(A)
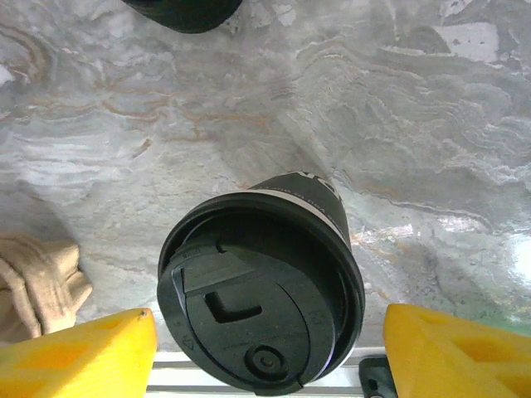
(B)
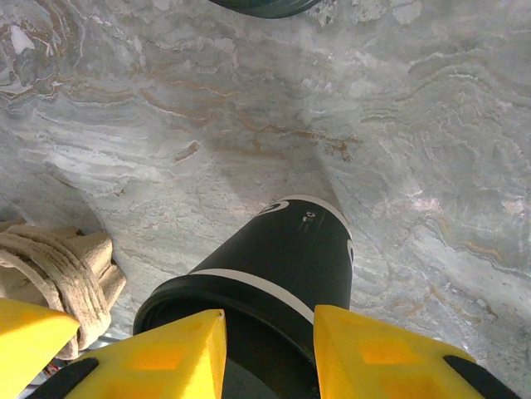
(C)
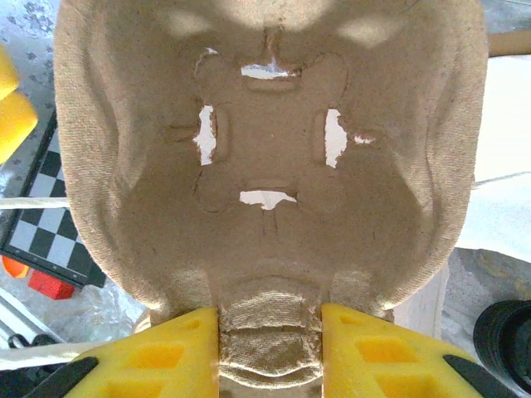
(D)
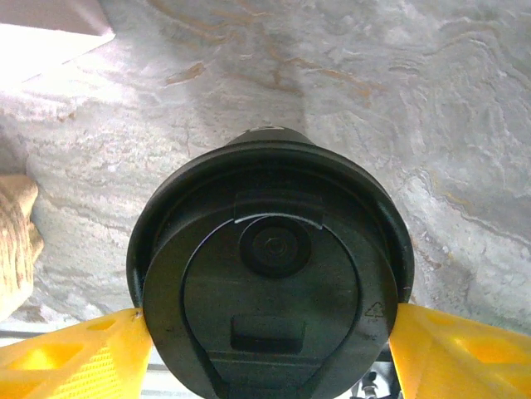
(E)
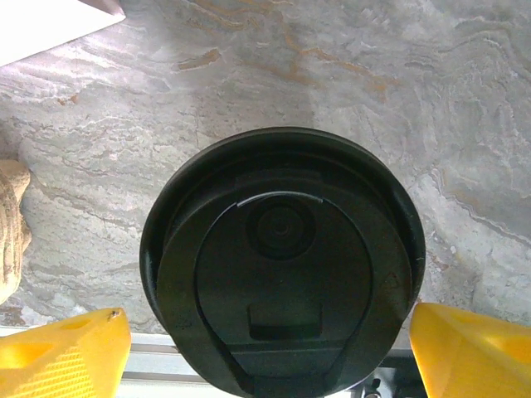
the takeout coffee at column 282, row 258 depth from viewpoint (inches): 3.4
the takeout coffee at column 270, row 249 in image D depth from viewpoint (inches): 3.2
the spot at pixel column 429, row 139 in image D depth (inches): 7.7
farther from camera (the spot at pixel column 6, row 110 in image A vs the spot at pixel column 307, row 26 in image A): spot at pixel column 6, row 110 in image A
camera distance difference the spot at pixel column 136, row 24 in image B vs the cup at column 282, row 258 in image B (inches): 2.4
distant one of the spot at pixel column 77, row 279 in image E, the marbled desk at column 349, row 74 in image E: spot at pixel column 77, row 279 in image E
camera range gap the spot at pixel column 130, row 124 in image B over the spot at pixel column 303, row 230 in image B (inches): 2.7
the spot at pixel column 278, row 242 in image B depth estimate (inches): 5.7
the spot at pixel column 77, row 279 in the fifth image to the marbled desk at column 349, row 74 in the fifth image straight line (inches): 9.0
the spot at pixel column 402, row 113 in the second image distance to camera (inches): 6.4
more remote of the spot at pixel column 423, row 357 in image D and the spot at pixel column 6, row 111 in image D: spot at pixel column 6, row 111 in image D
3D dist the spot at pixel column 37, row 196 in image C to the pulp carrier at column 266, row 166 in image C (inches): 21.5
